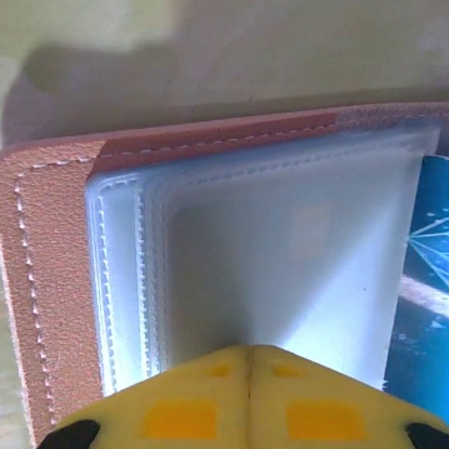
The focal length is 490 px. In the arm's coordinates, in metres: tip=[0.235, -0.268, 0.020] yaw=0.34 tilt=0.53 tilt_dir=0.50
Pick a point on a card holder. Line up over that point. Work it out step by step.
Card holder: pixel (50, 252)
Where the gripper would land: (249, 340)
Offset right in the image ~ -0.032 m
Offset up in the image ~ 0.028 m
Image right, in the arm's axes = (cos(yaw), sin(yaw)) = (cos(0.34), sin(0.34)) = (0.943, 0.333)
Image up, in the arm's axes = (-sin(yaw), cos(yaw)) = (-0.333, 0.943)
Move = offset right * image right + offset up * image up = -0.032 * (0.943, 0.333) + 0.028 * (-0.333, 0.943) = (-0.040, 0.016) m
Goal = tip + move = (0.235, -0.268) + (-0.040, 0.016) = (0.195, -0.252) m
Length of the move = sqrt((-0.040)**2 + 0.016**2) = 0.043 m
Lined up before moving (within 0.02 m)? 0.043 >= 0.02, so no
